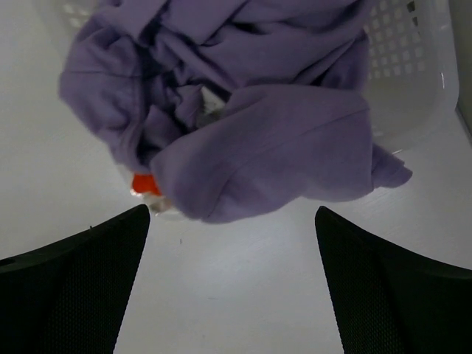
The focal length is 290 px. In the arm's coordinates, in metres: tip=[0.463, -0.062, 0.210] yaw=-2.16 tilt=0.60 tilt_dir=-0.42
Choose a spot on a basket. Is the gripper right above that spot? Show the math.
Basket: at (417, 74)
Where the gripper would land: (239, 191)
Gap right in the image: about 0.132 m
Gap up in the image: about 0.075 m
Image right, in the arm's axes = (cos(yaw), sin(yaw)) = (cos(-2.16), sin(-2.16)) = (-0.556, -0.831)
Image up, in the arm's axes = (-sin(yaw), cos(yaw)) = (0.831, -0.556)
Move = gap right * image right + gap up * image up = 0.132 * (-0.556, -0.831) + 0.075 * (0.831, -0.556) = (-0.011, -0.151) m
Goal = tip + move = (0.463, -0.062) + (-0.011, -0.151) = (0.452, -0.213) m
Distance to move = sqrt((-0.011)^2 + (-0.151)^2) = 0.151 m
Lined up (within 0.02 m)? 0.151 >= 0.02, so no
